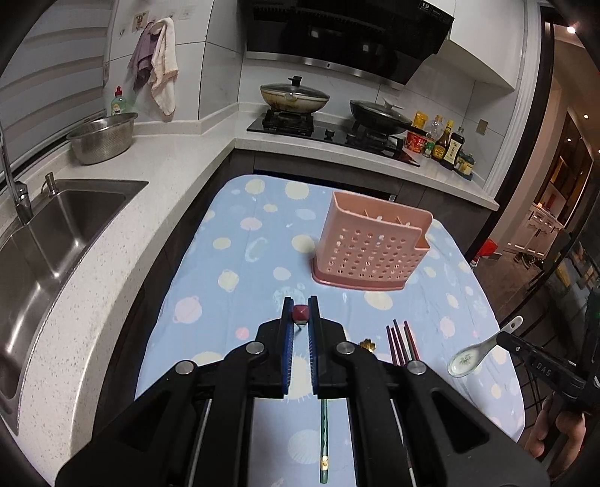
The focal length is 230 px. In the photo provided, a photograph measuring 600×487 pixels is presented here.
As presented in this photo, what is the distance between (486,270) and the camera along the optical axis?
1.829 meters

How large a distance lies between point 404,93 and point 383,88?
0.142 metres

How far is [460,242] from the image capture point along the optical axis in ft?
3.536

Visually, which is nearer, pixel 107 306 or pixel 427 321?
pixel 107 306

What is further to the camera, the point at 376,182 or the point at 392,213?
the point at 376,182

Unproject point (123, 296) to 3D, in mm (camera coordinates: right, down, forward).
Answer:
(-235, 72, 235)

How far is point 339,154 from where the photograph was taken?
0.782m

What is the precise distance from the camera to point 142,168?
0.476 m

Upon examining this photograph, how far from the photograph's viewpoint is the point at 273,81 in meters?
1.063

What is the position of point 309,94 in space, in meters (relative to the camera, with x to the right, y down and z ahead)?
(0.038, -0.631, 0.836)

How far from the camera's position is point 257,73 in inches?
40.39

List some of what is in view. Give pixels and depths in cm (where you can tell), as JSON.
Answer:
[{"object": "metal bowl", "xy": [102, 136]}, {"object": "pink perforated utensil holder", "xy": [369, 248], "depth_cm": 33.7}, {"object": "steel sink", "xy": [45, 239]}, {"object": "dark red chopstick", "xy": [300, 314]}]

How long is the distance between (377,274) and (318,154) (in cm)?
55.4

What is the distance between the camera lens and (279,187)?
1.934ft

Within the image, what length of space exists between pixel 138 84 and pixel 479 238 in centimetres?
180.9

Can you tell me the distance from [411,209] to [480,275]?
2.126 metres

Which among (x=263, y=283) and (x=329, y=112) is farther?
(x=329, y=112)

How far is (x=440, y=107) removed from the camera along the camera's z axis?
109.9 cm
